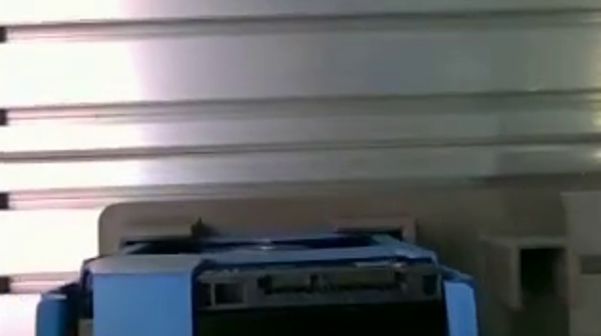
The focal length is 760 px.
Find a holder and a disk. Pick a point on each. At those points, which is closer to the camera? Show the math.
Holder: pixel (164, 232), depth ≈ 32.5 cm
Disk: pixel (261, 308), depth ≈ 20.3 cm
Comparison: 20.3 < 32.5
Answer: disk
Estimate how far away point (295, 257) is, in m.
0.241
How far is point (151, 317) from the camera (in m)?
0.198
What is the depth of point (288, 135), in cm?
36.0
